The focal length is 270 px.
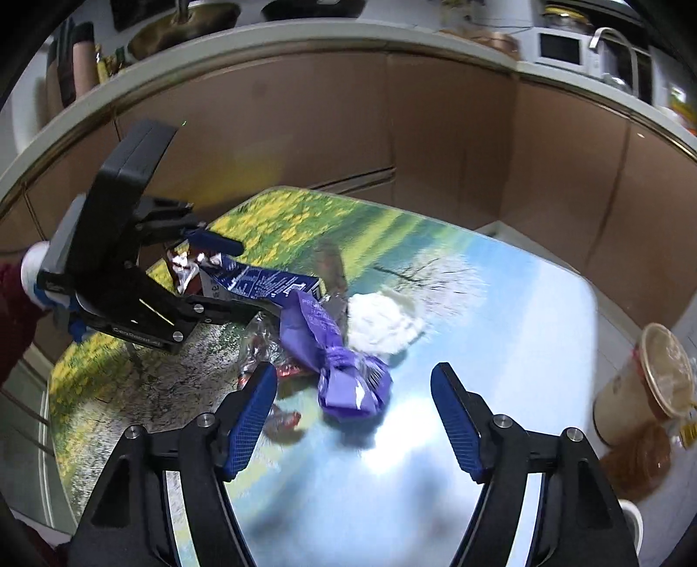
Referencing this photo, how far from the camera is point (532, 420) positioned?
153 mm

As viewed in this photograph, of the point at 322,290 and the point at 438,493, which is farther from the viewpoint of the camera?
the point at 322,290

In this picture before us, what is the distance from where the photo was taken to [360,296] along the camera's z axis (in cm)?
24.5

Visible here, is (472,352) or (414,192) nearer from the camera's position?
(472,352)

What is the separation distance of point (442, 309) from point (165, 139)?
0.829ft

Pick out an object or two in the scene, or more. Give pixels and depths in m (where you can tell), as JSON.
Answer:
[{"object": "crumpled purple wrapper", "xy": [344, 366], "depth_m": 0.159}, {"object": "tan lidded bucket", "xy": [645, 383]}]

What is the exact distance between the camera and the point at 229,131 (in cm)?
38.6

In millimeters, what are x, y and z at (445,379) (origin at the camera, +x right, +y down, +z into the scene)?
(37, 33, 99)

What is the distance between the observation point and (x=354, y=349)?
0.683 feet

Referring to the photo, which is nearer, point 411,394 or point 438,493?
point 438,493

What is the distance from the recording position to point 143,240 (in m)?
0.156

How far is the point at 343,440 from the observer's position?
0.166m

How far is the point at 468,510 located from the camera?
0.389 ft

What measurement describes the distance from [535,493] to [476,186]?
945 mm

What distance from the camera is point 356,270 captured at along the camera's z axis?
29.1cm

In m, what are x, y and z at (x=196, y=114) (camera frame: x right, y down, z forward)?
(-0.274, -0.319, 0.330)

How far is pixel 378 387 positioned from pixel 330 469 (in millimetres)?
67

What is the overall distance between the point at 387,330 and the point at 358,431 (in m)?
0.084
